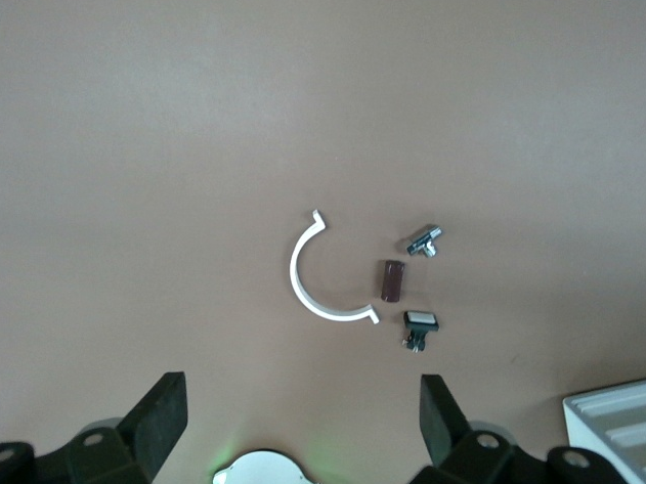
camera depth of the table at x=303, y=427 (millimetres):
693
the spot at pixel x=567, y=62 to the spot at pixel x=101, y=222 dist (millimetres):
725
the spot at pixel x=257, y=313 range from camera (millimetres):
647
